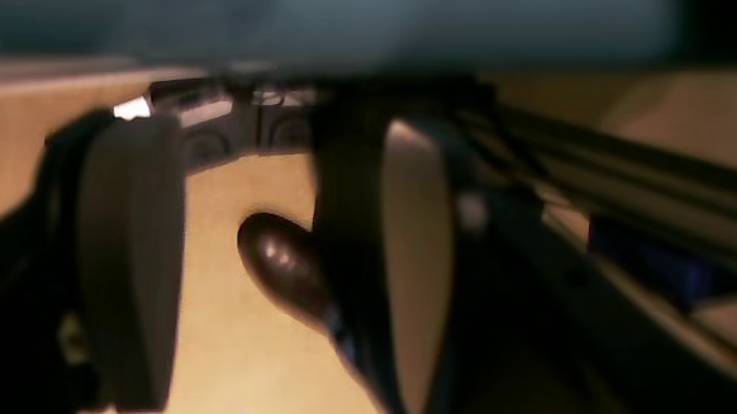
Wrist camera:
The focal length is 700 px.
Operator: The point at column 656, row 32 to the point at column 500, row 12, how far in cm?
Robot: About 5.5cm.
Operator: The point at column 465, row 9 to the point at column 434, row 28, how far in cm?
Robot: About 1.0cm.
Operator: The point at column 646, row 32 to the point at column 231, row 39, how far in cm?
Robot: About 12.6cm.
